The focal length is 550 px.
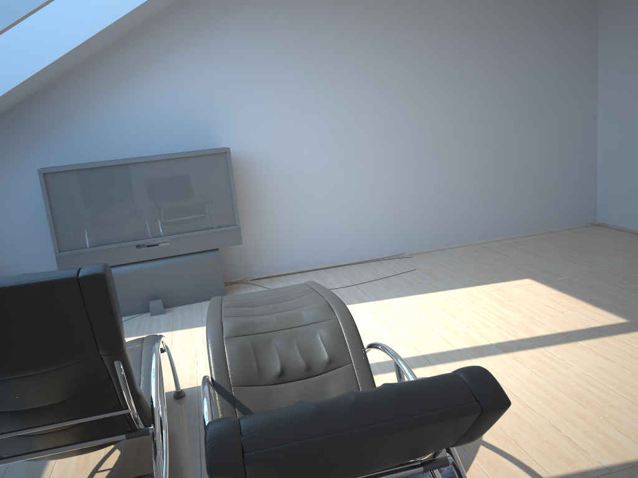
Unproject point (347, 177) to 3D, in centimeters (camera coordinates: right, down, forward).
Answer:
(31, -68, 602)

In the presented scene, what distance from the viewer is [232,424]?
1290mm

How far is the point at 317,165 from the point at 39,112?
108 inches

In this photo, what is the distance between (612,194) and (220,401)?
5845 mm

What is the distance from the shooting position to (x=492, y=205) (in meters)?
6.48

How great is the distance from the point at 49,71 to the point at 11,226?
5.22 ft

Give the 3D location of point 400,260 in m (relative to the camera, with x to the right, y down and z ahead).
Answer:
(0.91, 0.24, 6.17)

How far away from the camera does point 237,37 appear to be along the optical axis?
549cm

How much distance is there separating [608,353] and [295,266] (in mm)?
3338

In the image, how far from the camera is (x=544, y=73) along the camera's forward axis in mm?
6325

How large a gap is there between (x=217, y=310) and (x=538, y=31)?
5.26 meters

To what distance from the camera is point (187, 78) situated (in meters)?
5.46

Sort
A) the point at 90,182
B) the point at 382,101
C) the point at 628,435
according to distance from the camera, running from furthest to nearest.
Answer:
1. the point at 382,101
2. the point at 90,182
3. the point at 628,435

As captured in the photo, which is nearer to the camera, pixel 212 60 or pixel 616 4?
pixel 212 60

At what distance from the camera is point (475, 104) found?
6201 millimetres

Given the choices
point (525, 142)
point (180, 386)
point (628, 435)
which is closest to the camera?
point (628, 435)

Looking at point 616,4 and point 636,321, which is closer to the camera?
point 636,321

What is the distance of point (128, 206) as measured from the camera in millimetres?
5089

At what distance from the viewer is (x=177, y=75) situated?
5.43 meters

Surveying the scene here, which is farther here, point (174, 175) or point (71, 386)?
point (174, 175)

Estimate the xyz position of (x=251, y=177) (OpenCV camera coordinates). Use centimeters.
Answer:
(-71, -64, 578)

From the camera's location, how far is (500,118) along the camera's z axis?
20.7 feet

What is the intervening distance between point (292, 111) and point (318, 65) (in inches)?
21.3
